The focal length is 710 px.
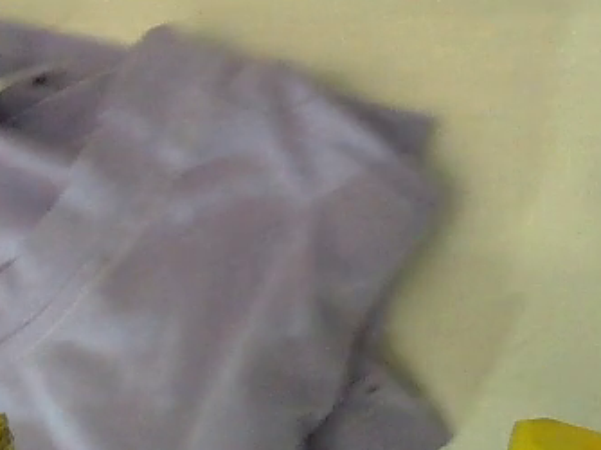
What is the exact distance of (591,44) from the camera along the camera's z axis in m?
0.149

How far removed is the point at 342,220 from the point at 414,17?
0.050 meters

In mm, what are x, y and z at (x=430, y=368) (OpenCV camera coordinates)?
(30, 33, 167)

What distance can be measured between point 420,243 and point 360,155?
26 mm

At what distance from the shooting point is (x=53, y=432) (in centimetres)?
18.7

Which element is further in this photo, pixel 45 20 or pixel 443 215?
pixel 45 20

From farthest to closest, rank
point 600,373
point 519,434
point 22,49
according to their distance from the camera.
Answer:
point 22,49, point 600,373, point 519,434

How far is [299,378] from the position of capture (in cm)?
15.0

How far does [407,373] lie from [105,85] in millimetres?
107

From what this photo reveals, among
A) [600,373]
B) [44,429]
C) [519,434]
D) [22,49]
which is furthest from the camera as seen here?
[22,49]

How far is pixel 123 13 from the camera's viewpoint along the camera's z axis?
0.655 feet

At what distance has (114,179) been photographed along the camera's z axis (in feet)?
0.548

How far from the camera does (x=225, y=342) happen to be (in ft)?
0.508

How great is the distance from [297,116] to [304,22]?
1.23 inches

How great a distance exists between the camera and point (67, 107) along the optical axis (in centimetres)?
18.5

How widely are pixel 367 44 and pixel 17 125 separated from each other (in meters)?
0.095

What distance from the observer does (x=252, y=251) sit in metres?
0.161

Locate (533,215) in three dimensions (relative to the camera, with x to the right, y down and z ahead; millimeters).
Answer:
(50, -2, 156)

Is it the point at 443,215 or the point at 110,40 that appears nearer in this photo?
the point at 443,215

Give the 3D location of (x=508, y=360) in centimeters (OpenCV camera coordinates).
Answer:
(4.5, 3.0, 16.0)

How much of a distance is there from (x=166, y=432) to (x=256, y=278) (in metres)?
0.043

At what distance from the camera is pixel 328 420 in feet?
0.527

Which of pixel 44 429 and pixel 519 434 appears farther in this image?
pixel 44 429
